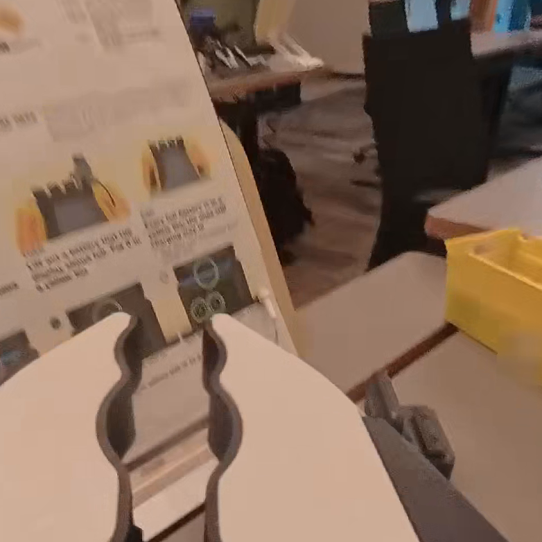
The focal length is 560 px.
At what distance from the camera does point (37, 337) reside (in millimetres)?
314

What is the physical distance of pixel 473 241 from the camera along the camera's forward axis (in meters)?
0.731

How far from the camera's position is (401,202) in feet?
4.736

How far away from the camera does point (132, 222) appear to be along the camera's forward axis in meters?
0.373

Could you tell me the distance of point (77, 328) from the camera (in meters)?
0.334

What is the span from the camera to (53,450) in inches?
3.06

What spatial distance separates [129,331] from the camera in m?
0.113

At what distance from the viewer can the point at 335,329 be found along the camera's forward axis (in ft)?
2.405

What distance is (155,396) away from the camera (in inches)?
14.20

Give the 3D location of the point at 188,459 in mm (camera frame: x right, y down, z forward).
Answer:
(-58, 129, 352)
